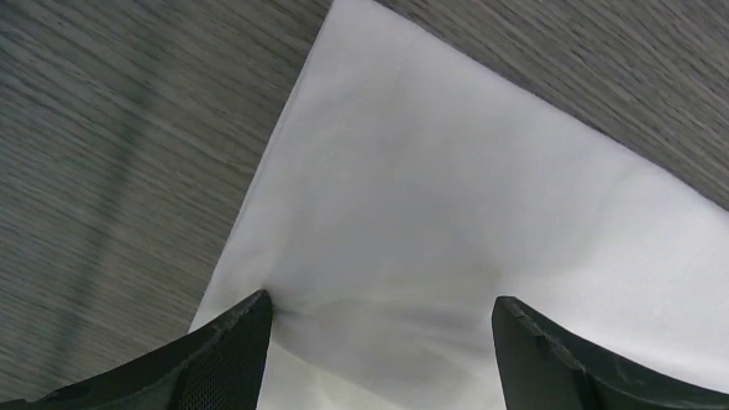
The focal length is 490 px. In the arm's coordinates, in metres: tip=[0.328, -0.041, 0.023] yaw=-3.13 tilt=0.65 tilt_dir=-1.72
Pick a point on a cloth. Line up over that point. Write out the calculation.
Cloth: pixel (421, 190)
Where the gripper would land: (381, 296)
Offset right in the image ≈ 0.012 m
Offset up in the image ≈ 0.035 m
Image right, in the arm's axes = (cos(yaw), sin(yaw)) = (cos(-3.13), sin(-3.13)) = (-1.000, -0.012)
Image up, in the arm's axes = (-sin(yaw), cos(yaw)) = (0.012, -1.000)
Move = offset right × image right + offset up × image up = 0.012 × (-1.000, -0.012) + 0.035 × (0.012, -1.000) = (-0.012, -0.035) m
Target = tip + move = (0.328, -0.041) + (-0.012, -0.035) = (0.316, -0.076) m
Length of the move = √((-0.012)² + (-0.035)²) = 0.037 m
Lined up to begin with (within 0.02 m)? 0.037 ≥ 0.02, so no
